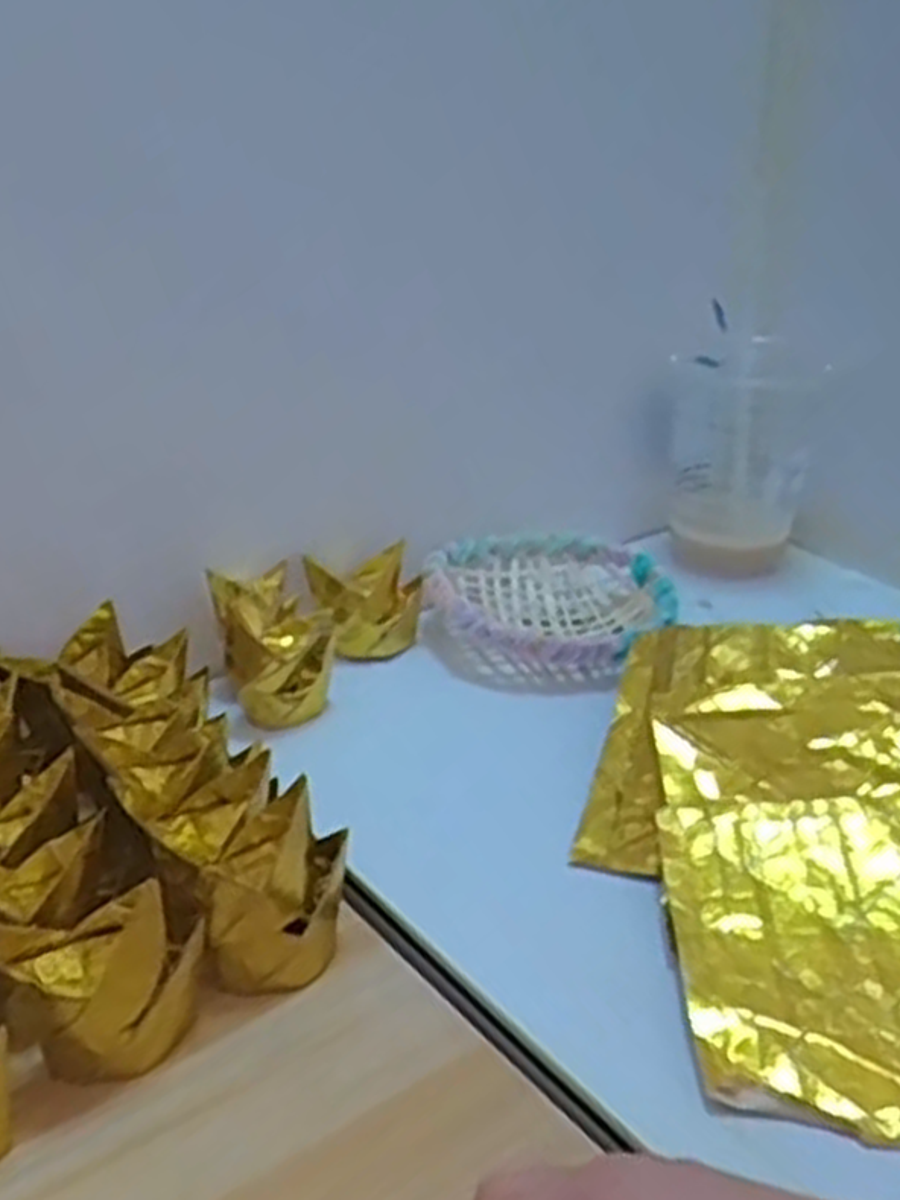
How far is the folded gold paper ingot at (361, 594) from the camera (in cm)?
60.9
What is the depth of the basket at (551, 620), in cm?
62.7
